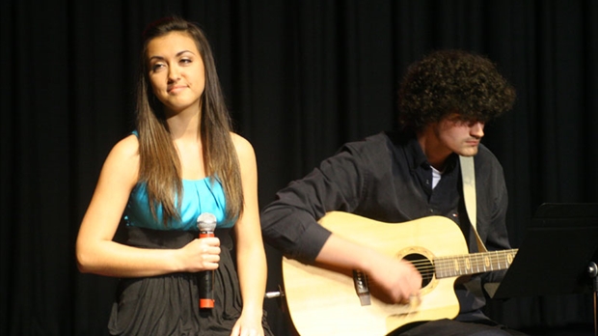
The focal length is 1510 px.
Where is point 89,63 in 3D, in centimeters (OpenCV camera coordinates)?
(-119, -59, 856)

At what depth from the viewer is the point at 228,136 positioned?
18.6ft

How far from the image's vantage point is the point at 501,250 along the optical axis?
637 centimetres

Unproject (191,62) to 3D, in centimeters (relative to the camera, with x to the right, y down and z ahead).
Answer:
(-40, -39, 556)

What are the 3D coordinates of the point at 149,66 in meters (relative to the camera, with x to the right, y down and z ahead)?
(-0.55, -0.38, 5.58)

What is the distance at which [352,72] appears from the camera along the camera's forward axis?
30.6 feet

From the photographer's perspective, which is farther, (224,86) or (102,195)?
(224,86)

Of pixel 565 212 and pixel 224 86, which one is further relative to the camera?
pixel 224 86

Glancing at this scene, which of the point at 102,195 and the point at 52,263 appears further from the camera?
the point at 52,263

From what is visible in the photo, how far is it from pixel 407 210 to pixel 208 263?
148 cm

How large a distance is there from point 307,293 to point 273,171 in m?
3.36

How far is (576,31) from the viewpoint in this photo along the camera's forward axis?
10297 millimetres

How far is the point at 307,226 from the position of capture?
19.0 ft

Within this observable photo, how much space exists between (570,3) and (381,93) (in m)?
1.67

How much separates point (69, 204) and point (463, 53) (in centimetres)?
293

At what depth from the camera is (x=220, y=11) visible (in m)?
8.91

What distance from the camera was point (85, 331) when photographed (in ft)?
28.2

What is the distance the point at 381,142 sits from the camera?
252 inches

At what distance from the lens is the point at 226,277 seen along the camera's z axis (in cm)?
557

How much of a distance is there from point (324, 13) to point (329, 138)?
30.3 inches

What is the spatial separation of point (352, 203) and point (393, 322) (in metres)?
0.62
